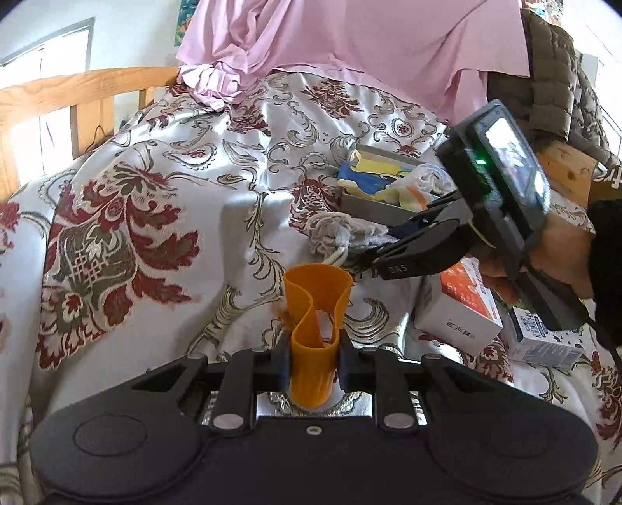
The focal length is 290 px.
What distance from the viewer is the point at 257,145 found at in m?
0.45

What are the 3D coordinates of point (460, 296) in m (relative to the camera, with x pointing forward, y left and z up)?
(0.239, -0.132, -0.026)

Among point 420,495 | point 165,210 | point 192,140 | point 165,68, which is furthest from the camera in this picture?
point 165,68

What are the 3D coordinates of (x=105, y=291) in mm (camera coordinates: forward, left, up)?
(154, 136, -15)

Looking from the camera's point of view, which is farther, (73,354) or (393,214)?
(393,214)

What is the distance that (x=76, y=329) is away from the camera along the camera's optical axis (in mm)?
137

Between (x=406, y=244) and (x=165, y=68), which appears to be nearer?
(x=406, y=244)

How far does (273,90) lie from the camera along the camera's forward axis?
2.161 feet

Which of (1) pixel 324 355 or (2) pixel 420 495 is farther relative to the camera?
(1) pixel 324 355

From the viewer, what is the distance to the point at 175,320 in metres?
0.16

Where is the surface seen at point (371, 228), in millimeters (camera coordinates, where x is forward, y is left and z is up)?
(275, -54, 37)

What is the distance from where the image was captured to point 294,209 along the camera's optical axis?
0.36 meters

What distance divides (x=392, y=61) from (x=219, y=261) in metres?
1.10

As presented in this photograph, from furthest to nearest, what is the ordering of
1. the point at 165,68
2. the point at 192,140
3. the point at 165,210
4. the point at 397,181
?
1. the point at 165,68
2. the point at 397,181
3. the point at 192,140
4. the point at 165,210

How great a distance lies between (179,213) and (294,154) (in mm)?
400

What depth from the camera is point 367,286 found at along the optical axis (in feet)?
0.83

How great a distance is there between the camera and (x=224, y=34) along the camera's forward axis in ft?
2.60

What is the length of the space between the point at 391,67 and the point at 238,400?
118.9 cm

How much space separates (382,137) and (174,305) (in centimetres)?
63.6

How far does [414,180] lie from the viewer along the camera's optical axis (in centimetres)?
41.5

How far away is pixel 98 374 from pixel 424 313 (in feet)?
0.83

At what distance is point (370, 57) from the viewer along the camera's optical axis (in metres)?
0.87

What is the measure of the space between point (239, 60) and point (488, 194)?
99.0 centimetres
